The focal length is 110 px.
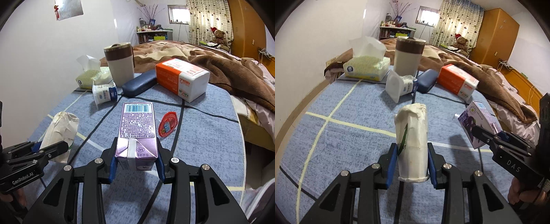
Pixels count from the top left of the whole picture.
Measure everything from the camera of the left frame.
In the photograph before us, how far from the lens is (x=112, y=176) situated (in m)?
0.07

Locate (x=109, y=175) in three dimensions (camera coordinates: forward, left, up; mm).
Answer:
(66, 18, -44)

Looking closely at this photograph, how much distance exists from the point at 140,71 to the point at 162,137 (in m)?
0.43

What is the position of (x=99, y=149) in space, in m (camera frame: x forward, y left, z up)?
(0.179, 0.065, -0.064)

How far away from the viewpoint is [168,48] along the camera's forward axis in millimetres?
626

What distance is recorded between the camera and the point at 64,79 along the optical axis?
1014 mm

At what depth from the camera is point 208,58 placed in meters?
0.44

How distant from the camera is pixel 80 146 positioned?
18.8 cm

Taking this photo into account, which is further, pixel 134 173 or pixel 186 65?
pixel 186 65

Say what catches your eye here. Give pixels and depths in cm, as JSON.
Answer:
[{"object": "purple drink carton", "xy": [137, 130], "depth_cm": 9.8}]

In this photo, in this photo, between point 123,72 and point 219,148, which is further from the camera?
point 123,72

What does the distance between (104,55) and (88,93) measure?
139.0 cm

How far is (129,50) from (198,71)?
0.640ft

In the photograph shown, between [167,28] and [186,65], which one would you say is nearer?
[186,65]

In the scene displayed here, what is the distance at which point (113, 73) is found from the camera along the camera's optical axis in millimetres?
309

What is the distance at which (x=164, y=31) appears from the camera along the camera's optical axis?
1.61m

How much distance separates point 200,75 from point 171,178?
22.2 cm

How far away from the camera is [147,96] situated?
0.878 ft
